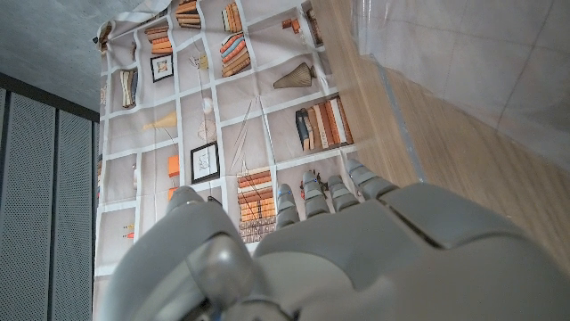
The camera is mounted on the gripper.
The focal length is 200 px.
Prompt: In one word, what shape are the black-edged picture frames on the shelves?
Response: Rectangular

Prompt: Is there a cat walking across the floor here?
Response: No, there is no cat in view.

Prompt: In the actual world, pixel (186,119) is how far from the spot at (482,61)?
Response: About 28.2 inches.

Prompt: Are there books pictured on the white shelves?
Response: Yes, several groups of books are pictured on the shelves.

